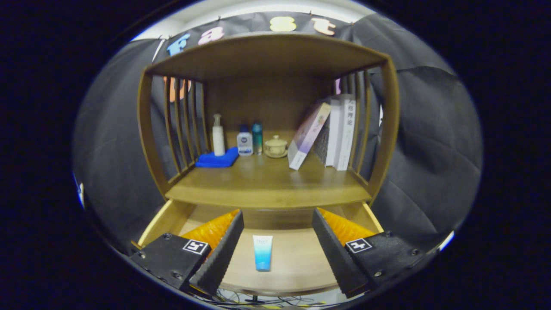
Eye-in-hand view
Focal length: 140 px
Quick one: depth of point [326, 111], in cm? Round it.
35 cm

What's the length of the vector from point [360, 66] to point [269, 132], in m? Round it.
0.44 m

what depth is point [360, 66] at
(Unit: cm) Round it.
25 cm

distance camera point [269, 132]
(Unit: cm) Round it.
55 cm

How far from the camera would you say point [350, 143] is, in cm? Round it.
37 cm

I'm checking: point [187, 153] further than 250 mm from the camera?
yes

